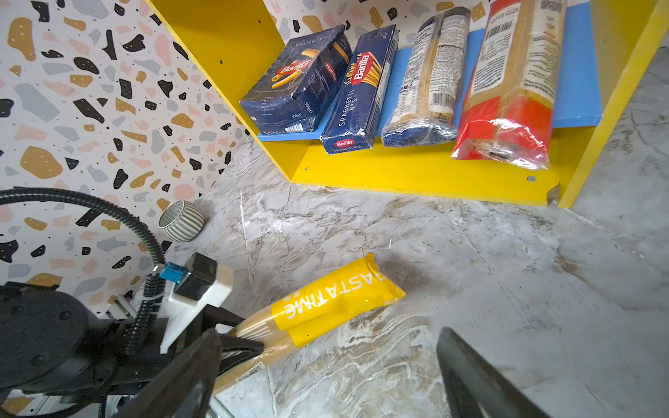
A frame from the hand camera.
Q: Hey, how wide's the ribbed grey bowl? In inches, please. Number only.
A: 4.4
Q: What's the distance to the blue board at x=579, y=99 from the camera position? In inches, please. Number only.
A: 9.0
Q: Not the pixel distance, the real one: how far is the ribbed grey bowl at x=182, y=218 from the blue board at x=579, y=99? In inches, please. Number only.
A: 28.6
